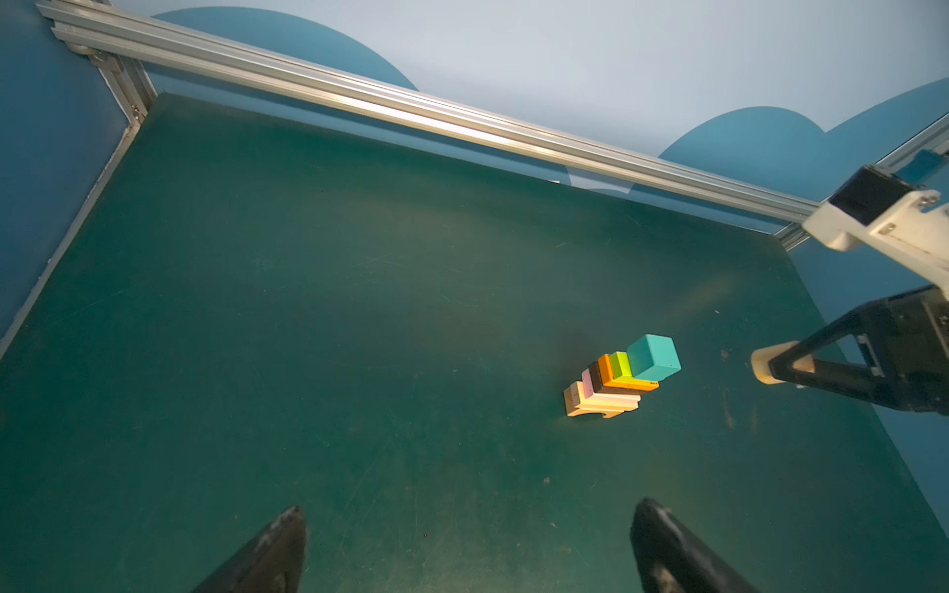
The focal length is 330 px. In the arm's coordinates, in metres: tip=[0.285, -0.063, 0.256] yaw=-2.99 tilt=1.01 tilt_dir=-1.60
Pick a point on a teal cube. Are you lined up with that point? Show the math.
Teal cube: at (654, 359)
Spot straight below the gripper: (390, 527)
Error right in the picture ≈ 0.208 m
Error up in the picture ≈ 0.118 m
Picture right, in the arm's axes = (cos(yaw), sin(yaw)) = (cos(-2.99), sin(-2.99)) = (-0.989, -0.151)
Picture up, in the arm's axes = (-sin(yaw), cos(yaw)) = (0.151, -0.989)
Move = error right · picture right + error up · picture up = 0.208 · (-0.989, -0.151) + 0.118 · (0.151, -0.989) = (-0.188, -0.148) m
Goal = tip + move = (0.285, -0.063) + (-0.188, -0.148) = (0.097, -0.211) m
Distance to move = √((-0.188)² + (-0.148)²) = 0.239 m
Lined up (within 0.02 m)? 0.239 ≥ 0.02, so no
